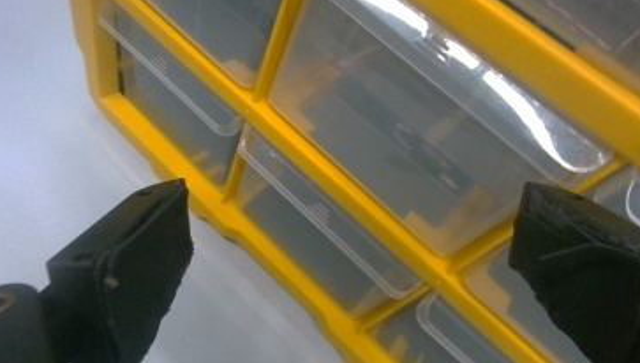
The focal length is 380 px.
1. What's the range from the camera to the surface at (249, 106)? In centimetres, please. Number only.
18.8
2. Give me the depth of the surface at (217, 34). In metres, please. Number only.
0.182
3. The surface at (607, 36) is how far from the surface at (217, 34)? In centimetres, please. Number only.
15.2
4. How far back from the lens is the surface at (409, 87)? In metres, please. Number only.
0.138
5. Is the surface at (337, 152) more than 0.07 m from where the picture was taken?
yes
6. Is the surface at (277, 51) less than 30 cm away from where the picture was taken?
yes
